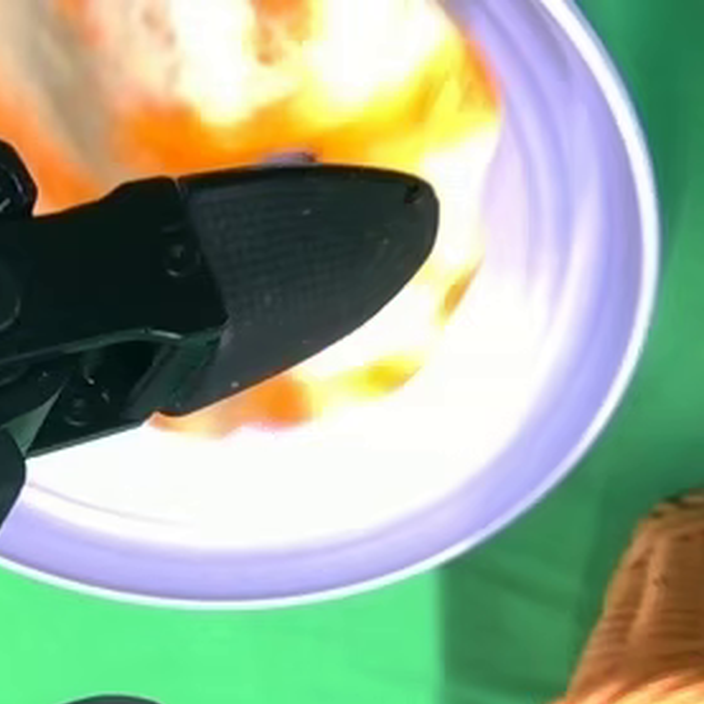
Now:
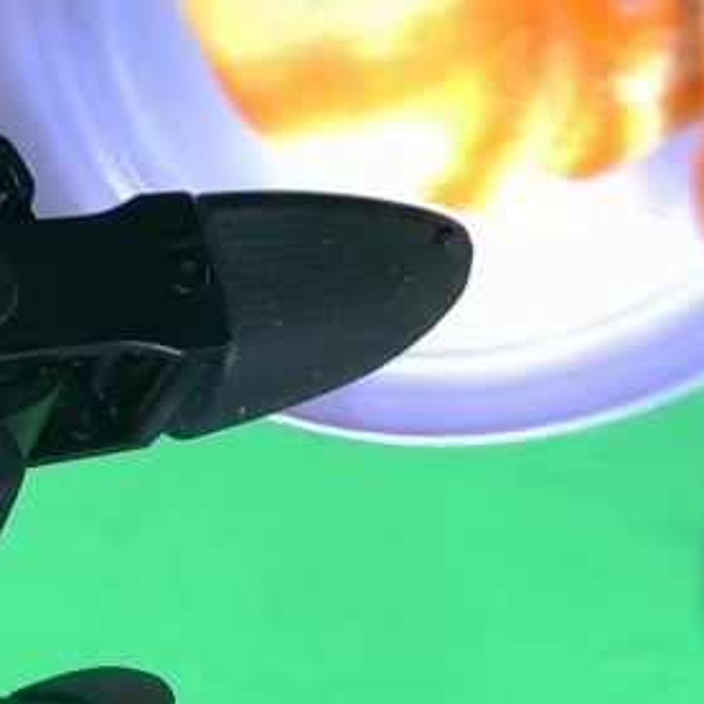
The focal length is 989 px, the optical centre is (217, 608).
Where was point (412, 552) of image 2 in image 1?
[174, 685]
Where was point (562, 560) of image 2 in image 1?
[310, 700]
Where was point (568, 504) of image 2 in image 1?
[312, 653]
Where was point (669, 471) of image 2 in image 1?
[398, 632]
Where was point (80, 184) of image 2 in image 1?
out of view
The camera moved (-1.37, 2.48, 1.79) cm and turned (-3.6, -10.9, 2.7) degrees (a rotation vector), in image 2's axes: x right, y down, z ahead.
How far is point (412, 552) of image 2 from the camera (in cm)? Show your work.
Match in image 1: (174, 685)
Lens distortion: small
With the camera's turn undone = (174, 685) rotated by (3.6, 10.9, -2.7) degrees = (365, 620)
Disparity in y = 620 − 552 = 68 px
Pixels from centre = 620 − 608 = 12 px
Depth = (focal length × move down − pixels from centre × move ahead) ÷ disparity = (989 × 2.48 − 12 × 1.79) ÷ 68 = (2452.72 − 21.48) ÷ 68 = 2431.24 ÷ 68 = 35.8 cm
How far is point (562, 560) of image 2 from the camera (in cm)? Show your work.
Match in image 1: (310, 700)
Lens distortion: small
With the camera's turn undone = (310, 700) rotated by (3.6, 10.9, -2.7) degrees = (508, 631)
Disparity in y = 631 − 560 = 71 px
Pixels from centre = 631 − 608 = 23 px
Depth = (focal length × move down − pixels from centre × move ahead) ÷ disparity = (989 × 2.48 − 23 × 1.79) ÷ 71 = (2452.72 − 41.17) ÷ 71 = 2411.55 ÷ 71 = 34.0 cm
